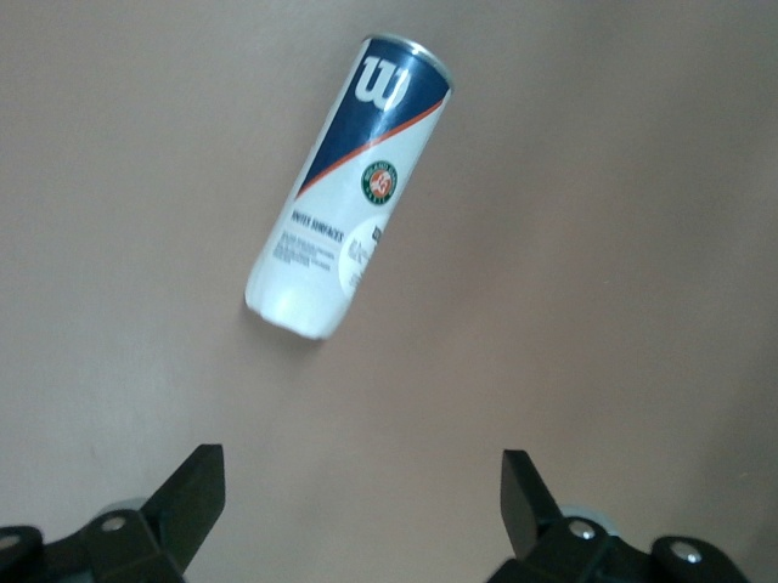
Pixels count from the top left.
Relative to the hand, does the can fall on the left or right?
left
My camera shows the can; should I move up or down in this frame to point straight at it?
up
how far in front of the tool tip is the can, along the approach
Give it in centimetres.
16.3 centimetres
